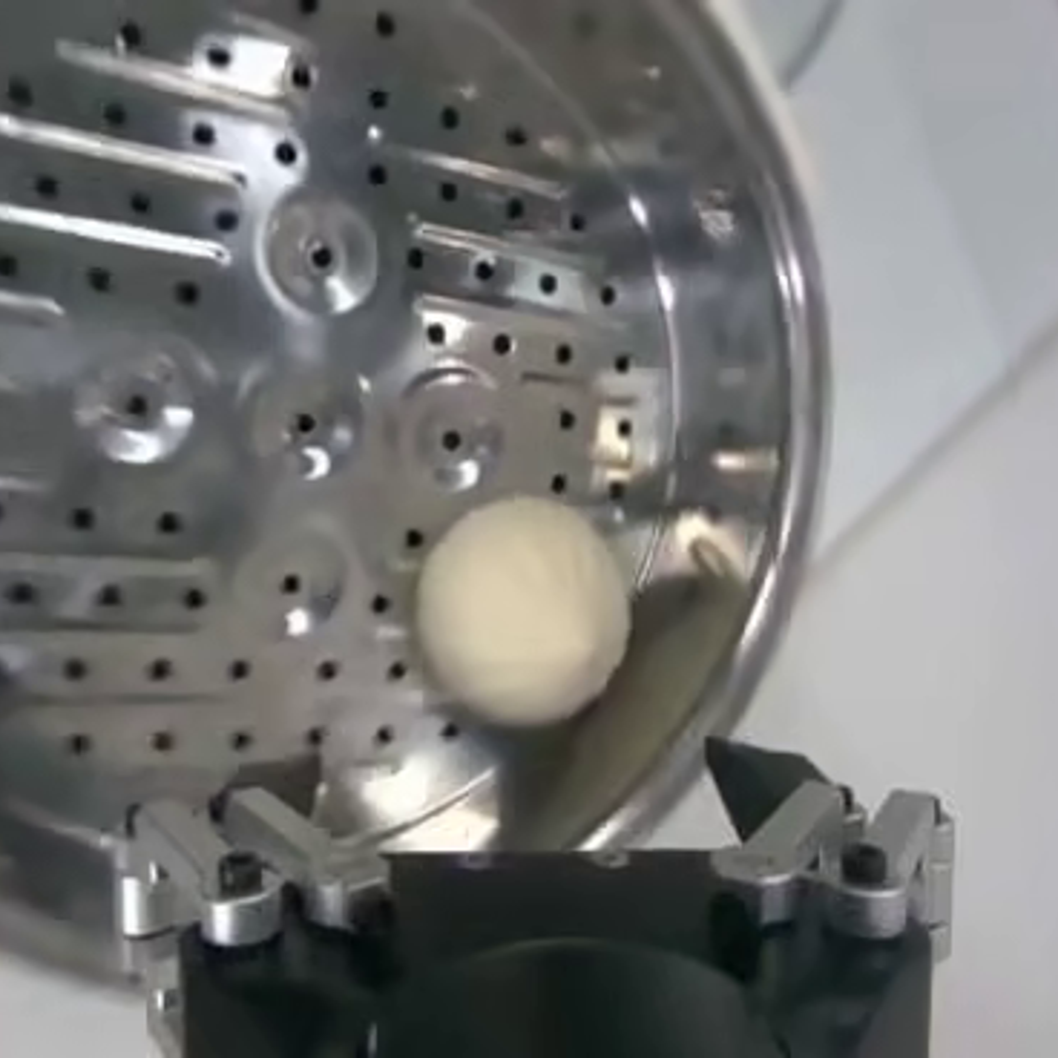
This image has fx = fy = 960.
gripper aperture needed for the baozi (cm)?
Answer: roughly 6.9 centimeters
